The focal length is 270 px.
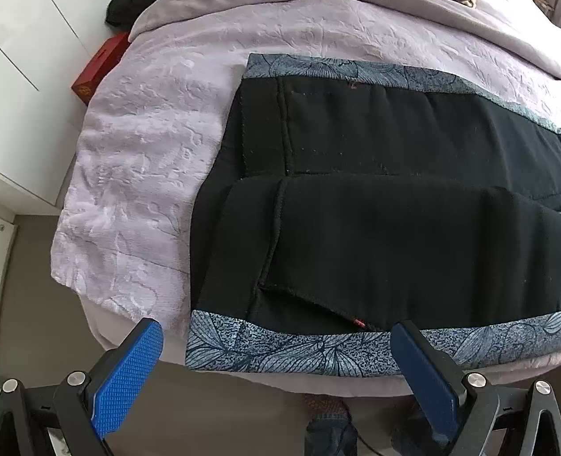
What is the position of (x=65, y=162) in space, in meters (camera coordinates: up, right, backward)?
(0.327, -1.012, -0.973)

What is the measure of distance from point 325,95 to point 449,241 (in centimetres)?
19.8

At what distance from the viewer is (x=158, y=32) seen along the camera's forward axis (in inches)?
14.56

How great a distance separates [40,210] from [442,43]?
156.8 centimetres

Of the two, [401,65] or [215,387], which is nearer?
[401,65]

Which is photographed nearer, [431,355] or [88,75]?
[431,355]

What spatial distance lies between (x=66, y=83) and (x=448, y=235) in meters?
1.445

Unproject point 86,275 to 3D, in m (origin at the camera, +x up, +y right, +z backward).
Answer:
(-0.048, -0.202, -0.231)

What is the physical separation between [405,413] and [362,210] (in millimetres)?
703

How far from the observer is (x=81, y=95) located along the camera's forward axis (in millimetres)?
925

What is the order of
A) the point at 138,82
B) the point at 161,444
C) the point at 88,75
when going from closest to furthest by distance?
the point at 138,82
the point at 161,444
the point at 88,75

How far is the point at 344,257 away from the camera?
0.202m

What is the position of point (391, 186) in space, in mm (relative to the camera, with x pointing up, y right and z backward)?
(34, 90, -208)

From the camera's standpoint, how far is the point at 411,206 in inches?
7.85

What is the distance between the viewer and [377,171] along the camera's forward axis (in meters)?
0.239

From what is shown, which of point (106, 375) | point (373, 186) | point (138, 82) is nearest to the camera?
point (106, 375)

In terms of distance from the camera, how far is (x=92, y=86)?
0.889m

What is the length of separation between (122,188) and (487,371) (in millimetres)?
418

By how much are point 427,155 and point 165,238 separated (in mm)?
267

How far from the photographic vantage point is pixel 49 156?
0.860 meters

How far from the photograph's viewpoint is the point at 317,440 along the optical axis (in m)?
0.460

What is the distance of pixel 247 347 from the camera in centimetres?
18.8
